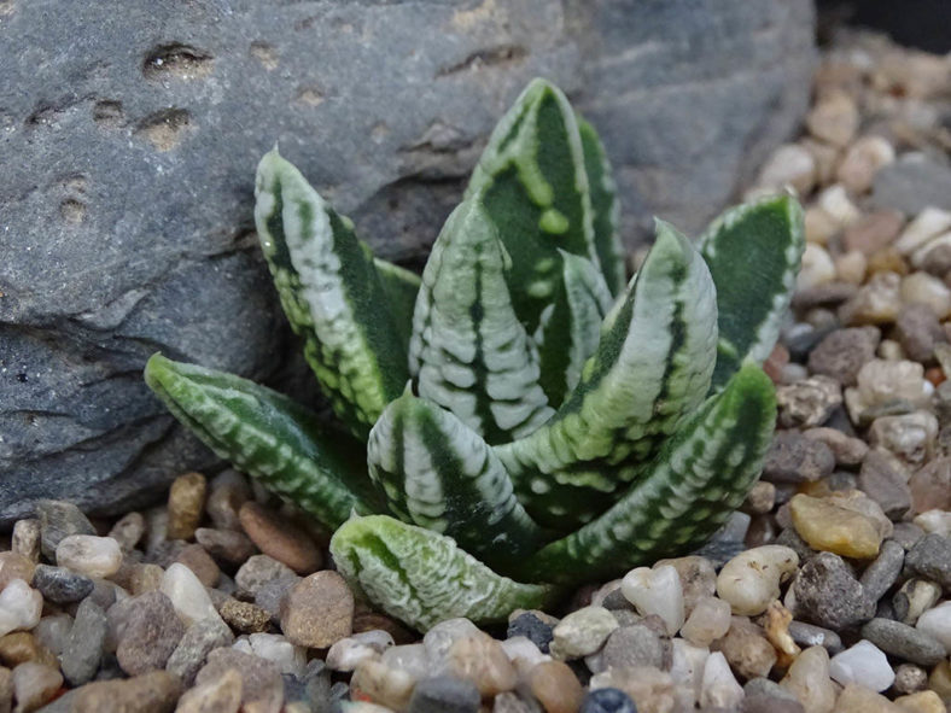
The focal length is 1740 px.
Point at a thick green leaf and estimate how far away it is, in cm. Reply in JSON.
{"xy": [625, 391], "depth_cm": 15.9}
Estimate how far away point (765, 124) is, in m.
0.24
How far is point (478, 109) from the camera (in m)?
0.20
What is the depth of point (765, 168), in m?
0.25
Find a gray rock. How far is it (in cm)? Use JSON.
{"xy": [904, 642], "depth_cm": 16.5}
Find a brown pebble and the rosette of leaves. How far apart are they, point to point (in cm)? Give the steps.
Brown pebble: pixel (280, 538), depth ≈ 18.6 cm
Rosette of leaves: pixel (507, 379), depth ≈ 17.4 cm
Gap across the image ≈ 2.9 cm
Depth gap = 18.6 - 17.4 = 1.2 cm
Distance = √(gap across the image² + depth gap²) = √(2.9² + 1.2²) = 3.1 cm
